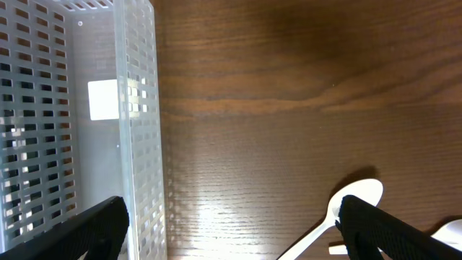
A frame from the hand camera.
Prompt: If you want to line up with the white spoon at pixel x=366, y=188, is it a left or a right move?
Response: Right

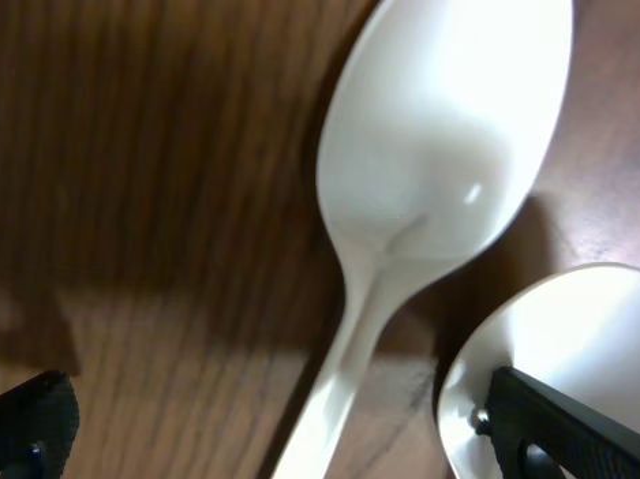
Prompt: If you want to line up with the white spoon at pixel x=442, y=115, is it a left or a right move?
Response: Right

